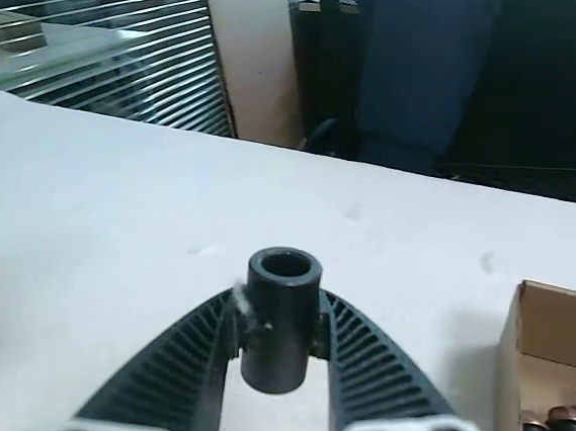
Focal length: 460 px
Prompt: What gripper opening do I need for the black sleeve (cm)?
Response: 2.0

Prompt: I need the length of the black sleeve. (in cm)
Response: 4.1

